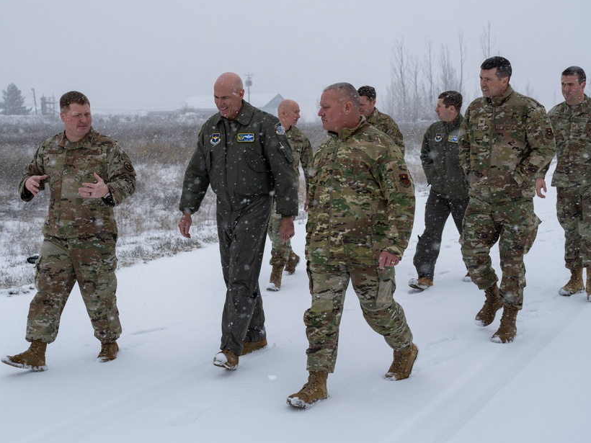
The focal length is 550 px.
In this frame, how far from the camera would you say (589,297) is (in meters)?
5.68

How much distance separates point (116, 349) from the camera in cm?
450

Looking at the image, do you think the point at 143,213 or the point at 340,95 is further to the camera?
the point at 143,213

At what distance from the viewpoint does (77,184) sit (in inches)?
163

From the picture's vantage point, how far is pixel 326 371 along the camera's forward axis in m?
3.64

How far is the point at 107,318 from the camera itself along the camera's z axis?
432 centimetres

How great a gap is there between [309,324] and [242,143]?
60.9 inches

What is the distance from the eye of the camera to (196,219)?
13.4 metres

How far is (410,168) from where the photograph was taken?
21.8m

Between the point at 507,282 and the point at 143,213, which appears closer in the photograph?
the point at 507,282

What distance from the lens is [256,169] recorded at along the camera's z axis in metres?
4.33

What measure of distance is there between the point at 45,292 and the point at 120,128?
31.8 metres

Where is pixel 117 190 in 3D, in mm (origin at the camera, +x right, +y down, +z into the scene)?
(-1361, -237, 4136)

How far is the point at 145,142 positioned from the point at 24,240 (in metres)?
13.9

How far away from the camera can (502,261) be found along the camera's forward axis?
4806mm

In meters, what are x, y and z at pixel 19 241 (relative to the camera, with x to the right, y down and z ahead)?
(-5.69, 0.42, 11.07)

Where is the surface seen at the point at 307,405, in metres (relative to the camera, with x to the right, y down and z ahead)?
(0.07, 1.18, 3.52)

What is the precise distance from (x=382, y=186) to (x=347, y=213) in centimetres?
29

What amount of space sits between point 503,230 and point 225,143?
250 centimetres

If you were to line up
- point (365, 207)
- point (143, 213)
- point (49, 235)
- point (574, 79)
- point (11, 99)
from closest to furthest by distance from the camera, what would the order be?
1. point (365, 207)
2. point (49, 235)
3. point (574, 79)
4. point (143, 213)
5. point (11, 99)

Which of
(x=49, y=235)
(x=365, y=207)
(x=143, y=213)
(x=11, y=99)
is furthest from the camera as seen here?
(x=11, y=99)

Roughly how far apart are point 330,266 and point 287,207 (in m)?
0.84
